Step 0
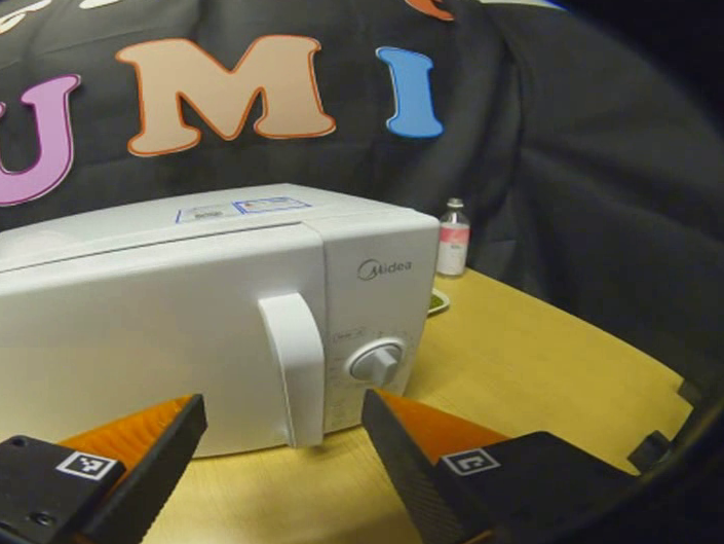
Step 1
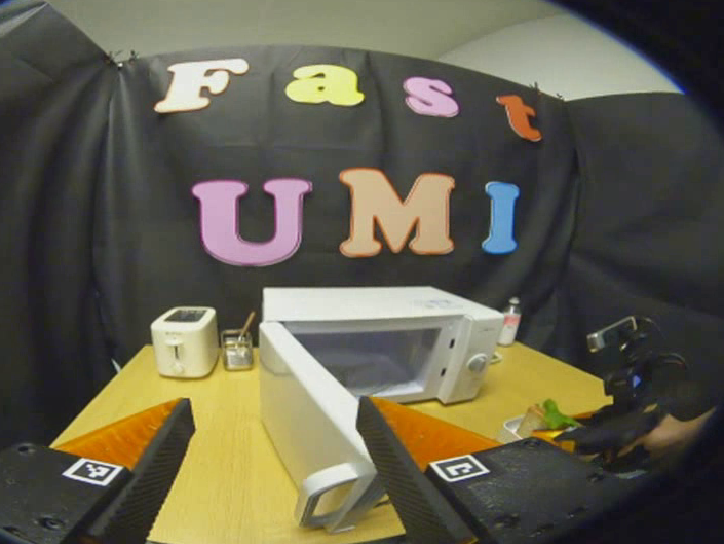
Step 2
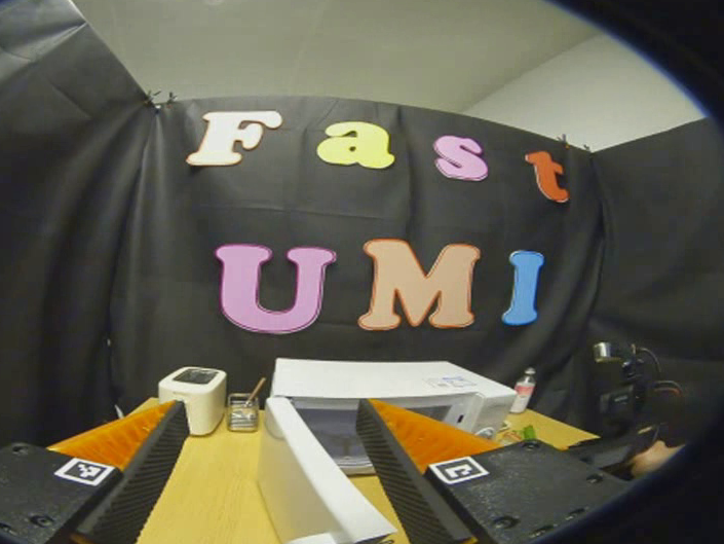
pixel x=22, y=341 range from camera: 38.3 cm.
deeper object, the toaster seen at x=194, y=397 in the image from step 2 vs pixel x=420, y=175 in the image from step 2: Pixel x=420, y=175 in the image from step 2.
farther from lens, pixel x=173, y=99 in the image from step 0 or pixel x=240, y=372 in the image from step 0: Pixel x=173, y=99 in the image from step 0.
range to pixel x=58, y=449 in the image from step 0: 4.8 cm.
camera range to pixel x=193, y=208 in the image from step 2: 77.1 cm.
